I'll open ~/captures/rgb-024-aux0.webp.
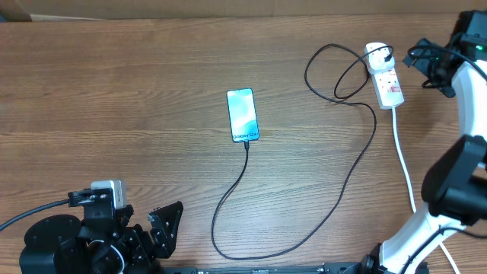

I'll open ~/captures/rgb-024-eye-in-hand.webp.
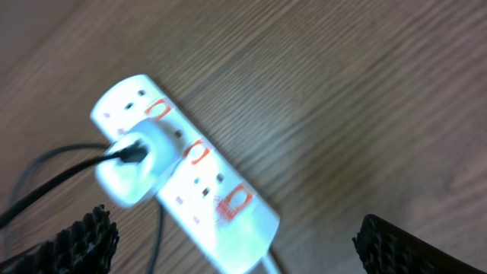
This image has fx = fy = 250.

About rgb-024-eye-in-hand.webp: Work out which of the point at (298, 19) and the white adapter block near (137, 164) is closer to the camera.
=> the white adapter block near (137, 164)
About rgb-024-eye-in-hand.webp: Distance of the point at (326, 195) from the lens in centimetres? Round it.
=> 22 cm
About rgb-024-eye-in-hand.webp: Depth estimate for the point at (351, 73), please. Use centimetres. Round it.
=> 22 cm
